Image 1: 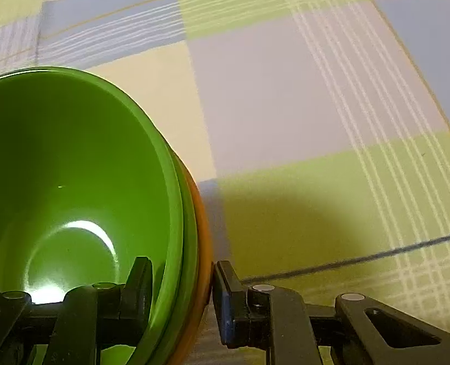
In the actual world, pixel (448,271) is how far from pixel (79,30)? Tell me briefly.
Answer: That's roughly 414 mm.
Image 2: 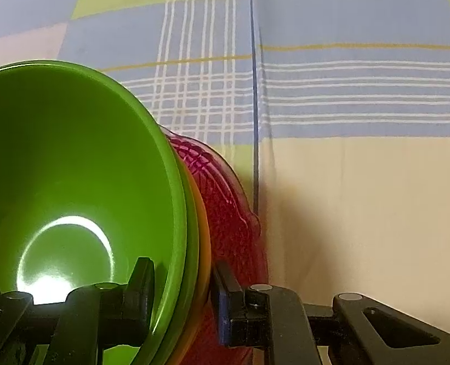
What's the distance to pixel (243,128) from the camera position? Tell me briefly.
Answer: About 276 mm.
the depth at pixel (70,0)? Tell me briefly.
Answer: It's roughly 376 mm from the lens.
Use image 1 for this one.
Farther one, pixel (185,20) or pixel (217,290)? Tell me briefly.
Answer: It's pixel (185,20).
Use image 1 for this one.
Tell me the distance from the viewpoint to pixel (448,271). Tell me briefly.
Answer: That's 226 mm.
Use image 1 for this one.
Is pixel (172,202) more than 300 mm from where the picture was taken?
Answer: Nope
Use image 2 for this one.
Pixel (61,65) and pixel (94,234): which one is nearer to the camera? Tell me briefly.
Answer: Pixel (61,65), I think.
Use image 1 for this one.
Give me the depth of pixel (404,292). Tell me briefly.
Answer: 229 mm from the camera.
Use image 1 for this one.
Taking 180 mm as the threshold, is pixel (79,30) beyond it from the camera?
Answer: Yep
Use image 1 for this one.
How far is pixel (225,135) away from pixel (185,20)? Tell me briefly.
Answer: It comes to 143 mm.
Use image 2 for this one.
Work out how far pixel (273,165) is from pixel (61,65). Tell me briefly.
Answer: That's roughly 157 mm.
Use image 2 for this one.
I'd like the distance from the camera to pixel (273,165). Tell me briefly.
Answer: I'd say 260 mm.
